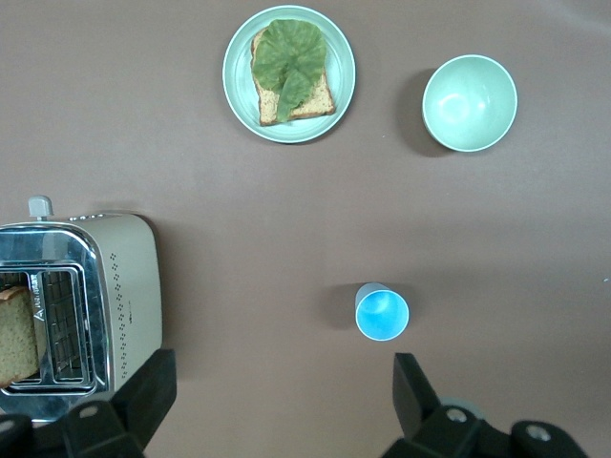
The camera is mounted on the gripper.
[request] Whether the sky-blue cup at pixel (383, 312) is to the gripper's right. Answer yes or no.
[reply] Yes.
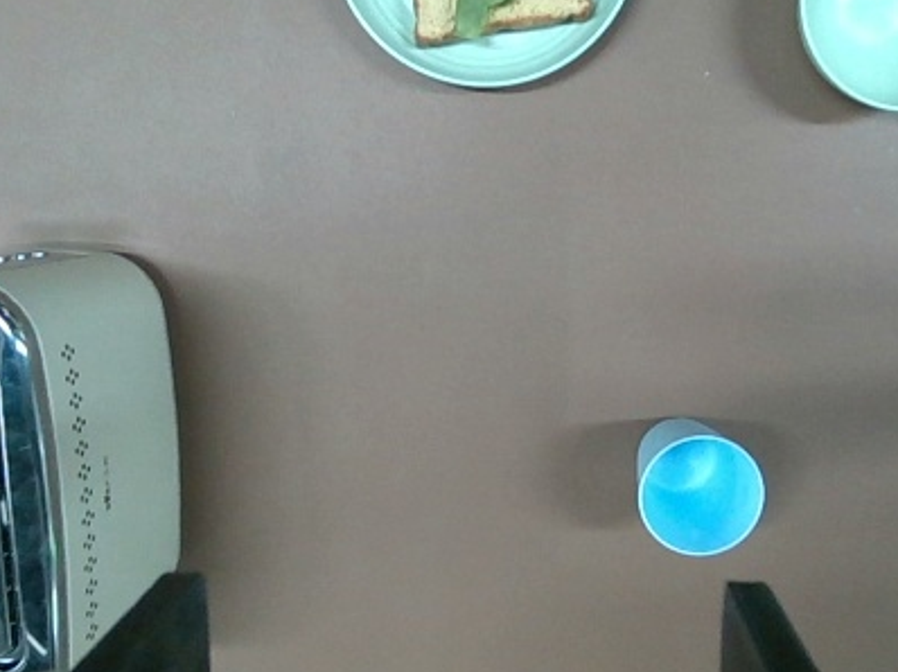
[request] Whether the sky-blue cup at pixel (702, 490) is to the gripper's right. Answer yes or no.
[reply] Yes.
